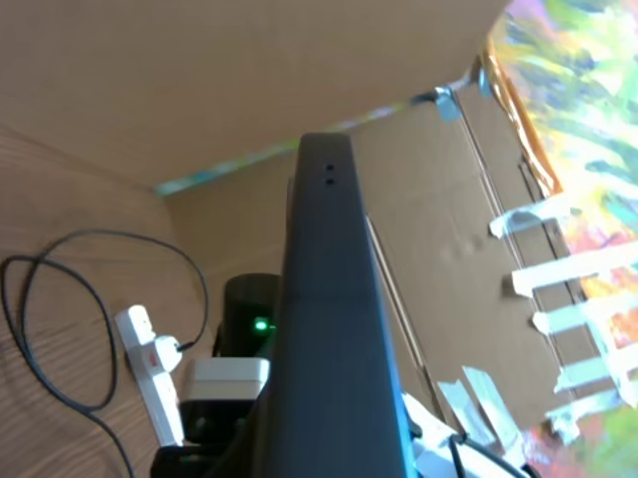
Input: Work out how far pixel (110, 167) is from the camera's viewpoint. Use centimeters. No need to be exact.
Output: 78 centimeters
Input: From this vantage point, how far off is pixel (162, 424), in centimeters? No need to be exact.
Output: 61 centimeters
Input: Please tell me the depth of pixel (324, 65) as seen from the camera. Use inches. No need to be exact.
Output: 27 inches
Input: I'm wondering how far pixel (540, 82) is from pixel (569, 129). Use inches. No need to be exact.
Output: 5 inches
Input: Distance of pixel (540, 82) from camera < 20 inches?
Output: Nope
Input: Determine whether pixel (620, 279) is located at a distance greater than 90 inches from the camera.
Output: Nope
